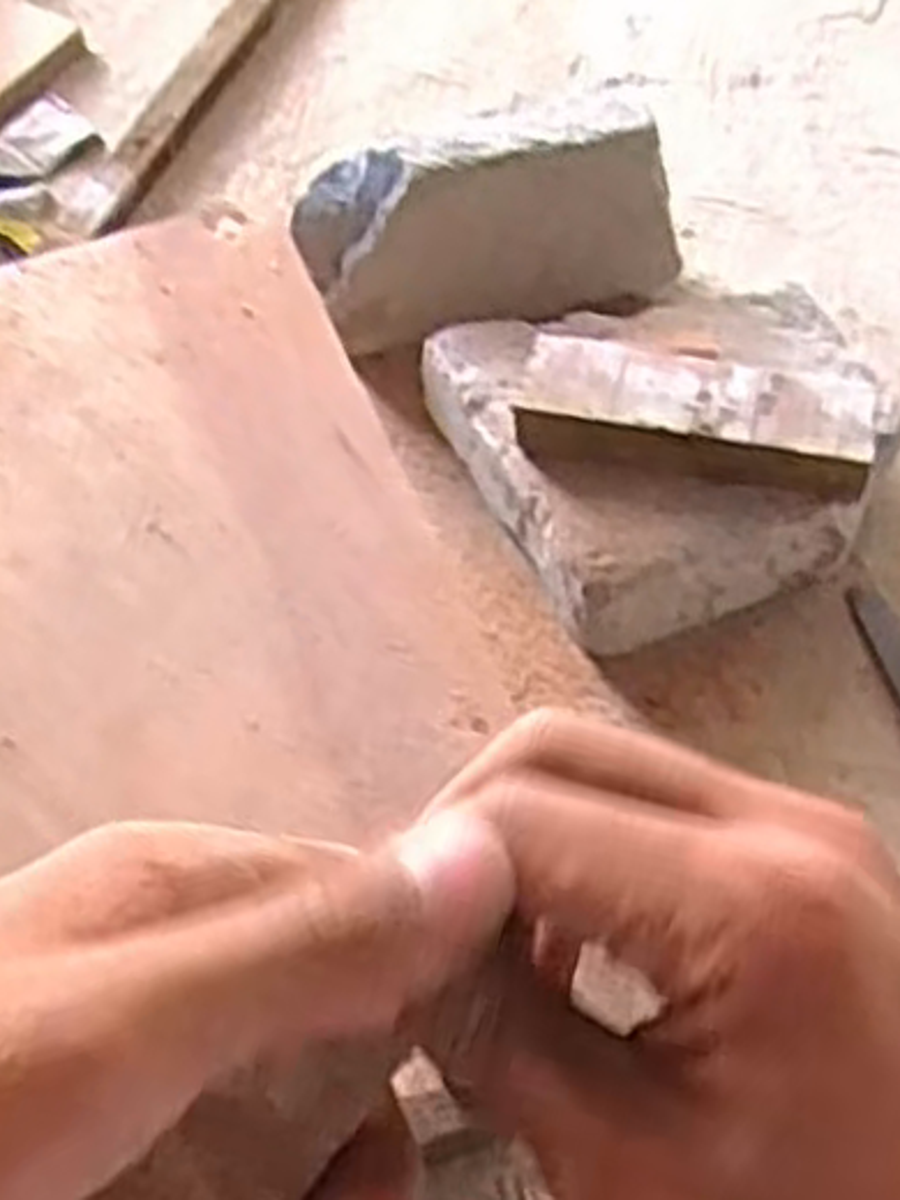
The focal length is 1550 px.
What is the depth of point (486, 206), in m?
0.846
